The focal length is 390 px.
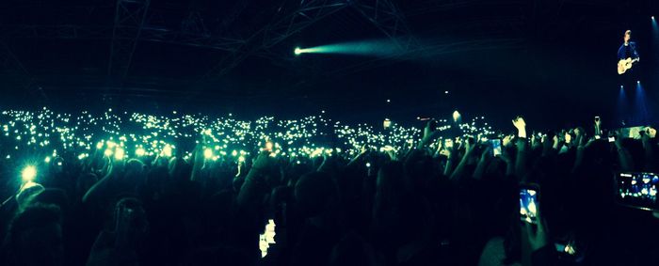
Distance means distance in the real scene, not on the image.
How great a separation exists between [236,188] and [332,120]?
586 inches

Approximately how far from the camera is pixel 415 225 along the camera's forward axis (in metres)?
2.73

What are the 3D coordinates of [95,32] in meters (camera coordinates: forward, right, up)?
(11.65, -6.95, 2.99)

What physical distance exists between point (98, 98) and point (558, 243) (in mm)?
18802

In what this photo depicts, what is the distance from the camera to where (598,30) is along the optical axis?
41.1 ft

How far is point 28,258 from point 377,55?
512 inches

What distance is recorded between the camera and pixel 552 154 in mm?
4672

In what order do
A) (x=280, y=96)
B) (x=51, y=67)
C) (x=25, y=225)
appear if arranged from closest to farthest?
(x=25, y=225), (x=51, y=67), (x=280, y=96)

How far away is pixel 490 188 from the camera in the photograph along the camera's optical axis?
3.28 meters

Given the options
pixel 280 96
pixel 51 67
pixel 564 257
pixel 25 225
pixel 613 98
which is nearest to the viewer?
pixel 25 225

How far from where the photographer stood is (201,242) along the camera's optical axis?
3.29 m

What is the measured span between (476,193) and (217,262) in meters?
2.41

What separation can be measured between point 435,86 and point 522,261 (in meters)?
14.6

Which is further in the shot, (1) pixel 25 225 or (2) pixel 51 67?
(2) pixel 51 67

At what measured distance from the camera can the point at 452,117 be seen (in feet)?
52.3

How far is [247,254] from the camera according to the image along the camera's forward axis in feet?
5.72

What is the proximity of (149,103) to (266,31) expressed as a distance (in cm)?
944

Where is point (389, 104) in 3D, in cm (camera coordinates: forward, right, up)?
(1861, 284, 134)

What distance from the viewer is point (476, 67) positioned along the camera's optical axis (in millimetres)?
15289

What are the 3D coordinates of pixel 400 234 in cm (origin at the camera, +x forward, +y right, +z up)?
(277, 50, -72)

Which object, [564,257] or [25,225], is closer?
[25,225]

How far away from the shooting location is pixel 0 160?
291 inches

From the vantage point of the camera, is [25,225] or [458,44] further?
[458,44]
